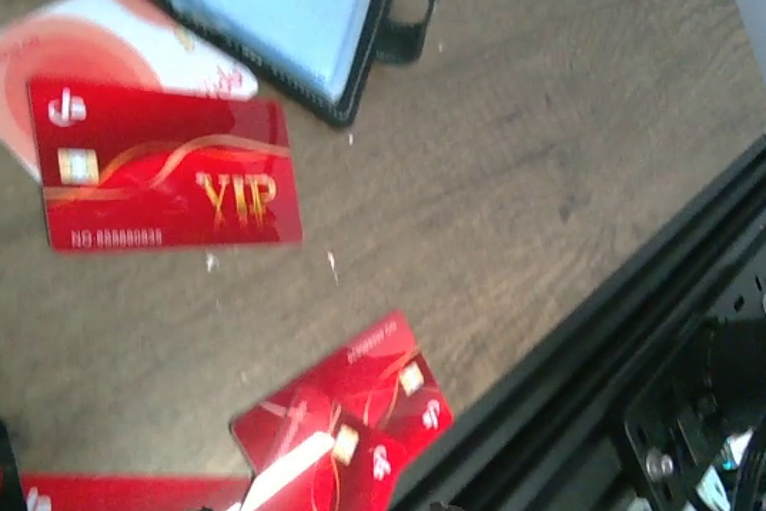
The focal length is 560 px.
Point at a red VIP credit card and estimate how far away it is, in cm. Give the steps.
Position in the image: (147, 169)
Endpoints: (40, 166), (288, 156)
Size in the image = √((288 - 40)² + (166 - 156)²) = 248 px
Actual size ≈ 8.4 cm
Depth = focal length × actual size / size in the image = 560 × 8.4 / 248 = 19.0 cm
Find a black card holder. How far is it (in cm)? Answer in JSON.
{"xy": [388, 40], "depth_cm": 23.4}
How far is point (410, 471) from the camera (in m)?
0.226
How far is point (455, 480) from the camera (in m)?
0.240
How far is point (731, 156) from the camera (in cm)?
40.1
